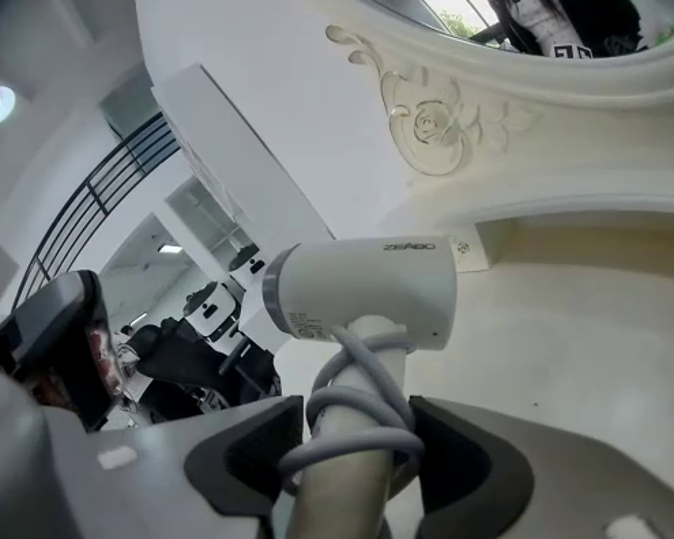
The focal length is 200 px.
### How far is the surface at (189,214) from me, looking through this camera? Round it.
About 2.99 metres.

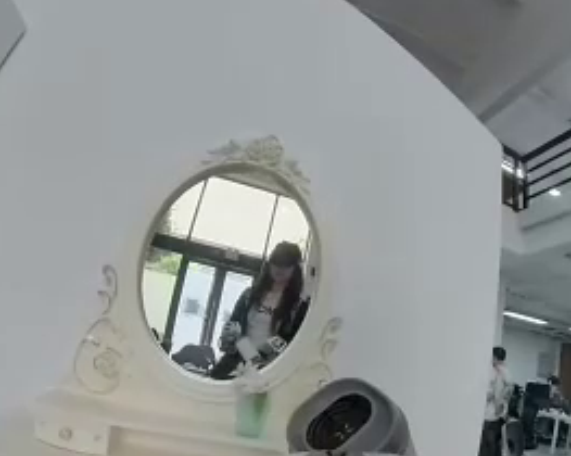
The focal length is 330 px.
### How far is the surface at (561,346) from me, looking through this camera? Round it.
About 4.19 metres.

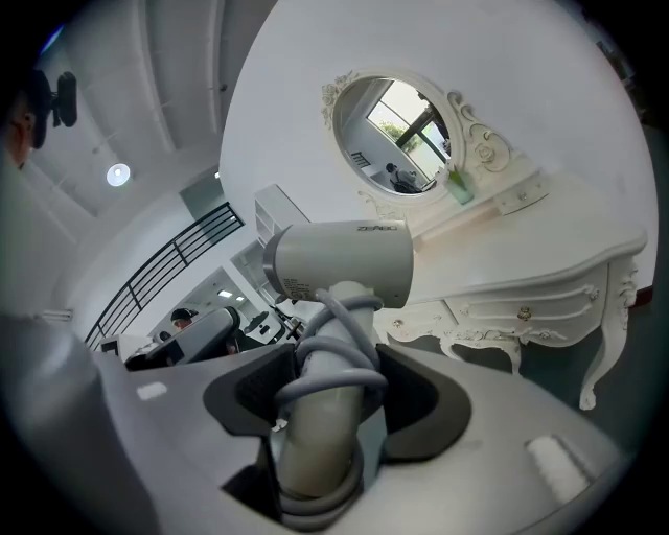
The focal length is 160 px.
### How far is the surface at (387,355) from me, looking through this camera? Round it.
About 0.08 metres.

